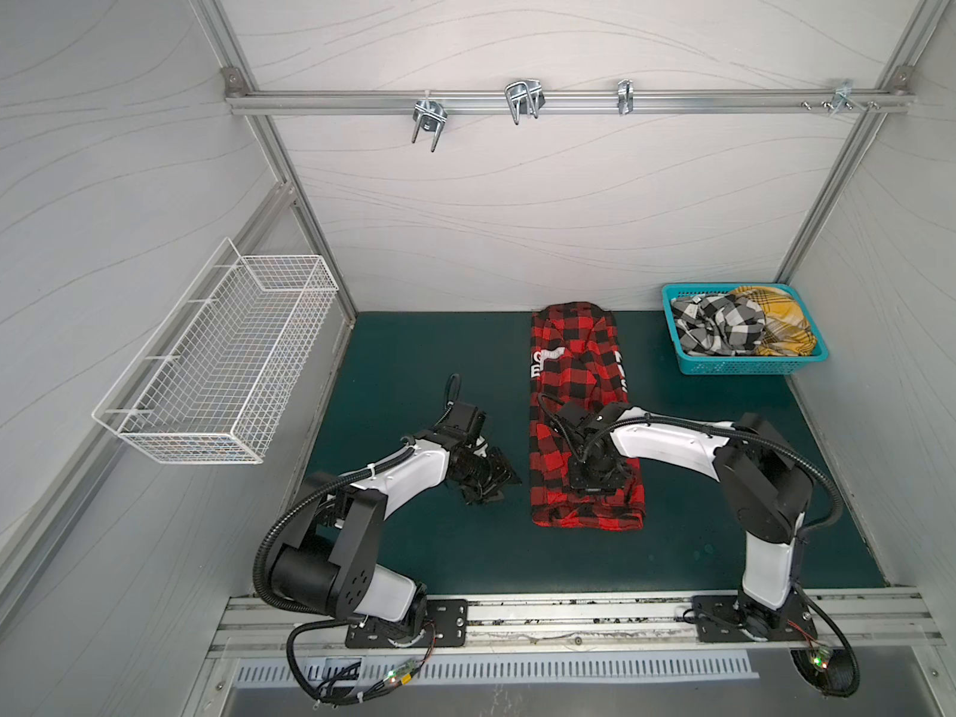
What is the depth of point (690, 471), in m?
0.58
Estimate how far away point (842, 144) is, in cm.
92.5
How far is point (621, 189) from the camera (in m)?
0.99
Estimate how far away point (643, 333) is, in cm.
126.2
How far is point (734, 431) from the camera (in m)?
0.53
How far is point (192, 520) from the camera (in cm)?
69.7
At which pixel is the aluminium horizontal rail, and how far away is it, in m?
(232, 104), 0.800 m
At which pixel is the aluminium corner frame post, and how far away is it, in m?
(263, 126), 0.857 m
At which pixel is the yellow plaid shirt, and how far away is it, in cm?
(787, 330), 105.2 cm
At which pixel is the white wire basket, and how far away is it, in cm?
(225, 379), 70.0 cm
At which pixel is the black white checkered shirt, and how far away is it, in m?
(714, 323), 1.115 m
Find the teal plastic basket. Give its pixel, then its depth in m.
(671, 291), 1.171 m
